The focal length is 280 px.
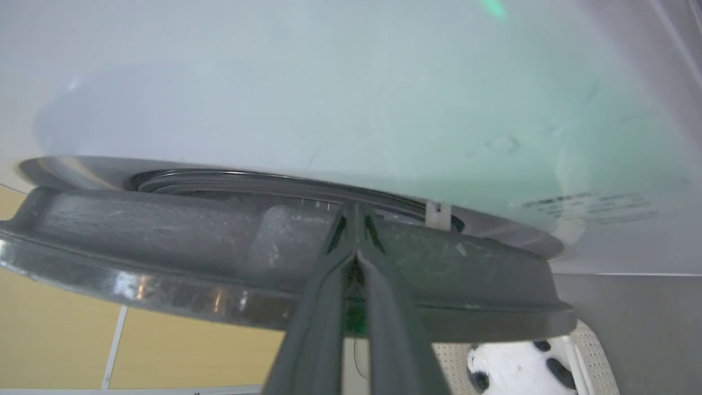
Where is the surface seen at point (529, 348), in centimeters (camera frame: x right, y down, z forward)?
(26.5, 22.4, 40.4)

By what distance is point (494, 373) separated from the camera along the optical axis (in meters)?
0.448

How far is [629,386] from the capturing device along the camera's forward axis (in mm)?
385

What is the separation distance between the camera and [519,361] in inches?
16.27

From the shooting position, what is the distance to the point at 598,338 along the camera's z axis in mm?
428

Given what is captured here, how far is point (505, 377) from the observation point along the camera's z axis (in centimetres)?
42.8

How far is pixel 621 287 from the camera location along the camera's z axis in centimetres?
41.7

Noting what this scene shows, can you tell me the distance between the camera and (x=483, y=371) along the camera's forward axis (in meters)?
0.481

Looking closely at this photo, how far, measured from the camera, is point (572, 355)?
0.333 meters

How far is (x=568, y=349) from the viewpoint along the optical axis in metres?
0.338

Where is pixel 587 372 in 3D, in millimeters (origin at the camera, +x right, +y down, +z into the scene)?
(282, 209, 316)
